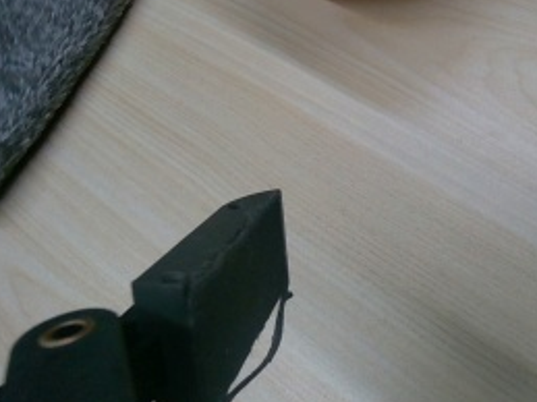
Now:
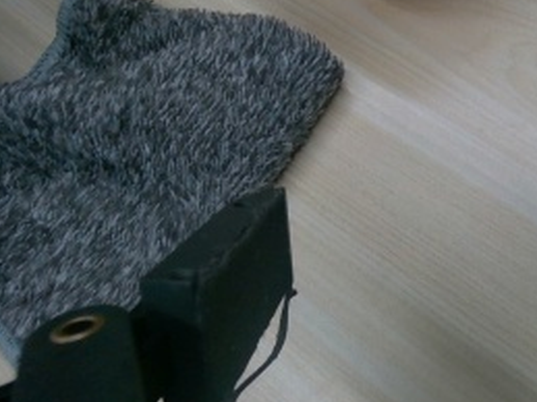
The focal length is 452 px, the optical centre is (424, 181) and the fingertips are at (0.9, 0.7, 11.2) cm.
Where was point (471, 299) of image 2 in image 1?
[452, 315]
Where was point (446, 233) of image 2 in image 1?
[426, 248]
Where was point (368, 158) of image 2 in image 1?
[346, 175]
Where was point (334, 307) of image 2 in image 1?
[315, 330]
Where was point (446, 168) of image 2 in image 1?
[425, 182]
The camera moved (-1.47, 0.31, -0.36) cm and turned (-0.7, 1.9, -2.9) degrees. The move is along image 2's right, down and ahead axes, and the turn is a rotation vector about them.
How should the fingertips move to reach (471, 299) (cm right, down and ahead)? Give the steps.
Same point in image 1: (452, 315)
Lens distortion: small
With the camera's turn undone = (452, 315) rotated by (0.7, -1.9, 2.9) degrees = (430, 310)
Shift in x = 430 − 471 = -41 px
Pixels from centre = 430 − 424 = 6 px
Depth = (focal length × move right − pixels from centre × move ahead) / shift = (452 × (-1.47) − 6 × (-0.36)) / (-41) = (-664.44 − (-2.16)) / (-41) = -662.28 / (-41) = 16.2 cm
Right of the camera = (x − centre x) × depth / focal length = (471 − 424) × 16.2 / 452 = 1.7 cm
Down from the camera = (y − centre y) × depth / focal length = (299 − 181) × 16.2 / 452 = 4.2 cm
From the fingertips = (right, down, depth) − fingertips = (1.7, 4.2, 16.2) − (0.9, 0.7, 11.2) = (0.8, 3.5, 5.0) cm
Between the fingers? no
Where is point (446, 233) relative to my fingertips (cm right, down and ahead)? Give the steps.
Same point in image 1: (426, 248)
Lens distortion: small
With the camera's turn undone = (426, 248) rotated by (0.7, -1.9, 2.9) degrees = (408, 242)
Shift in x = 408 − 446 = -38 px
Pixels from centre = 408 − 424 = -16 px
Depth = (focal length × move right − pixels from centre × move ahead) / shift = (452 × (-1.47) − (-16) × (-0.36)) / (-38) = (-664.44 − 5.76) / (-38) = -670.2 / (-38) = 17.6 cm
Right of the camera = (x − centre x) × depth / focal length = (446 − 424) × 17.6 / 452 = 0.9 cm
Down from the camera = (y − centre y) × depth / focal length = (233 − 181) × 17.6 / 452 = 2.0 cm
From the fingertips = (right, down, depth) − fingertips = (0.9, 2.0, 17.6) − (0.9, 0.7, 11.2) = (0.0, 1.3, 6.4) cm
Between the fingers? no
